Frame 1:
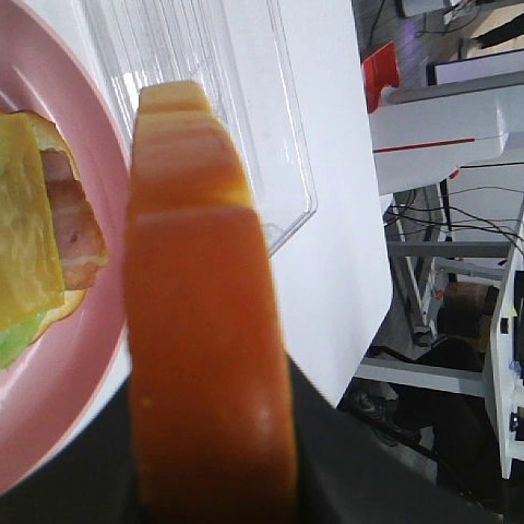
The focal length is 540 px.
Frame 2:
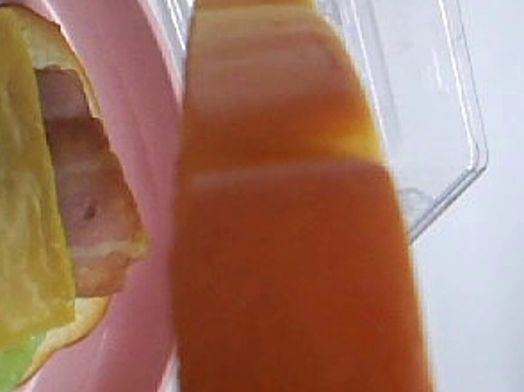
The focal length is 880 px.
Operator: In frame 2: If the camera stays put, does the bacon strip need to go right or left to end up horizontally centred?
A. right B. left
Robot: A
